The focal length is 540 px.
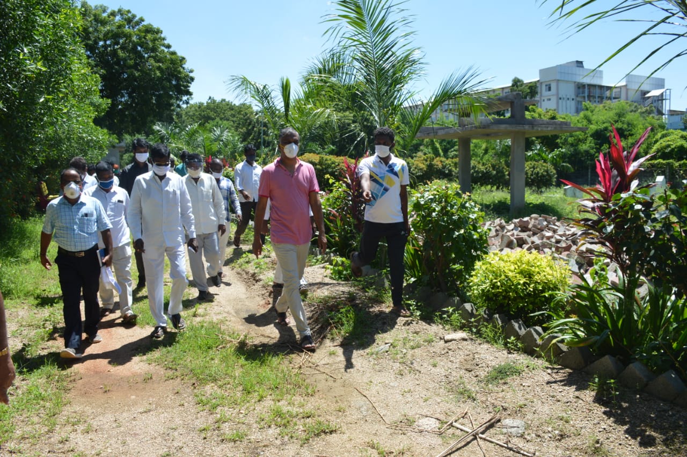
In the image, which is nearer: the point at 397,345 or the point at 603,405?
the point at 603,405

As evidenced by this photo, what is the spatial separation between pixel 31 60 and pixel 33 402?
19.1ft

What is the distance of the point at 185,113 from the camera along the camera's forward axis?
6519 cm

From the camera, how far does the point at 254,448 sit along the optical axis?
11.9ft

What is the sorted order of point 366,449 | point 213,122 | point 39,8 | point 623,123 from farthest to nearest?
point 623,123
point 213,122
point 39,8
point 366,449

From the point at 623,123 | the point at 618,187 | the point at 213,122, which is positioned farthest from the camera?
the point at 623,123

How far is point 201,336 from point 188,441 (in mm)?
1978

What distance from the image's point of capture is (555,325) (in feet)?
14.8

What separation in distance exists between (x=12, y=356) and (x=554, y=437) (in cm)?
483

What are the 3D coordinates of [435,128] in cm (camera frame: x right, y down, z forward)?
(245, -269, 1446)

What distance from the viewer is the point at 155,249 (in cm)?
556

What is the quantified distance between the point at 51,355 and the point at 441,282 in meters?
4.08

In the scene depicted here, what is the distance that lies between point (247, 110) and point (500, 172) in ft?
96.6

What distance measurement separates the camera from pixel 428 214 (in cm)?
594

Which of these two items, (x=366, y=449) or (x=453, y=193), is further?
(x=453, y=193)

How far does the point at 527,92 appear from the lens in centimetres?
6222

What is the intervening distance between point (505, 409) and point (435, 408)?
512 mm

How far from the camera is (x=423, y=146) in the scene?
36438 millimetres

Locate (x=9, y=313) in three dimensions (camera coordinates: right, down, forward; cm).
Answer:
(-408, 104, 661)

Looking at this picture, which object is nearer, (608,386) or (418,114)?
(608,386)

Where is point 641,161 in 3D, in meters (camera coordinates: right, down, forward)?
(2.26, -0.51, 4.10)

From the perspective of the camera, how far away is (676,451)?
3270mm

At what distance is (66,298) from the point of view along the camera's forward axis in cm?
520
